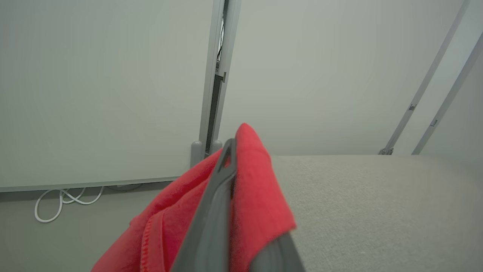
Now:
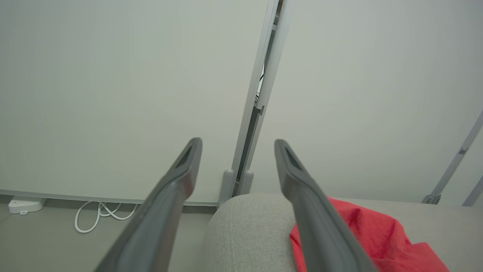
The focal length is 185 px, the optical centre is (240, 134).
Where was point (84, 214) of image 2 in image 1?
[44, 204]
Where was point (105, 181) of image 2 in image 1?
[61, 166]
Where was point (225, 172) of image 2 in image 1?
[193, 144]
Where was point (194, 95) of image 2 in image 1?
[147, 63]
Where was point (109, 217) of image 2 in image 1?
[73, 203]
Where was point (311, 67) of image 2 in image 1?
[270, 28]
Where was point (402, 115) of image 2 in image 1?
[359, 76]
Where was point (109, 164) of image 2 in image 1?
[62, 147]
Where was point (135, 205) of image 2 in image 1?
[101, 188]
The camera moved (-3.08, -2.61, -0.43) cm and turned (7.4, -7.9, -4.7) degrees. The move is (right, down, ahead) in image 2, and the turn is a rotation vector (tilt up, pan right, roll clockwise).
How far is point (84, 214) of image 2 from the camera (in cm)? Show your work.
Same point in image 1: (44, 204)
Lens distortion: too large to triangulate
Depth by eye ≈ 65.9 cm
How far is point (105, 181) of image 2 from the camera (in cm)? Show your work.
Same point in image 1: (61, 166)
Lens distortion: too large to triangulate
Depth by eye ≈ 63.0 cm
